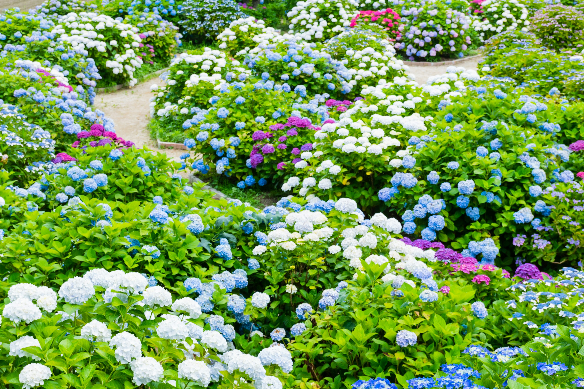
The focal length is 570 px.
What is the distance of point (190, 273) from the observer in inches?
140

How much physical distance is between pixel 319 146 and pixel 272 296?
241 centimetres

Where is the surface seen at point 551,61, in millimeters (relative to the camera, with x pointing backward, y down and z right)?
(-7969, -1858, 3629)

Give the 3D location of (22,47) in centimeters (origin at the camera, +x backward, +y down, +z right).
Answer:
(-862, -217, -398)

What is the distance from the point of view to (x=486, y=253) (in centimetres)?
412

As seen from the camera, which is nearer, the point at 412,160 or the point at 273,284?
the point at 273,284

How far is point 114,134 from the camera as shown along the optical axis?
636 centimetres

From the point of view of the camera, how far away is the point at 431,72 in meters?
10.5

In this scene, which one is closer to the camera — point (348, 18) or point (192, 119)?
point (192, 119)

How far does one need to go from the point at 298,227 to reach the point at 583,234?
89.2 inches

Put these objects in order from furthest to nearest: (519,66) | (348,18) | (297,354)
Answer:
(348,18) > (519,66) > (297,354)

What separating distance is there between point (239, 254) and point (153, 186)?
131 cm

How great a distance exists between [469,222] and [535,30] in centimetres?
651

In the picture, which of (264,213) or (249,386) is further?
(264,213)

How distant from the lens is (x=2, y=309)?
2.83 meters

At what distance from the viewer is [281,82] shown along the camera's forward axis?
7784mm

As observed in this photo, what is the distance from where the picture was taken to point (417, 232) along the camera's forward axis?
15.7 ft

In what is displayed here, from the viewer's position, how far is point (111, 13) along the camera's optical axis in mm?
11748

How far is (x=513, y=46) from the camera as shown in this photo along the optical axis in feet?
29.5

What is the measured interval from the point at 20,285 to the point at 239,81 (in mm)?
5413

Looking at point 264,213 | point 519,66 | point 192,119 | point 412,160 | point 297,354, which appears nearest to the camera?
point 297,354

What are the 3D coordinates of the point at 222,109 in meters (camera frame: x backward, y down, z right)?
(-6.61, -0.97, -0.80)

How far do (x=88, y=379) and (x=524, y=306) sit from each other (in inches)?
94.0
